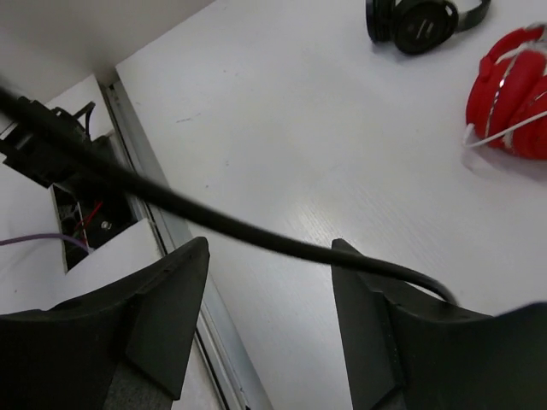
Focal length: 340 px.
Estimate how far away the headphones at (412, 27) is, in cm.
42.4
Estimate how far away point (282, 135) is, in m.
0.44
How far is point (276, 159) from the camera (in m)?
0.42
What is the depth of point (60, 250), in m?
0.45
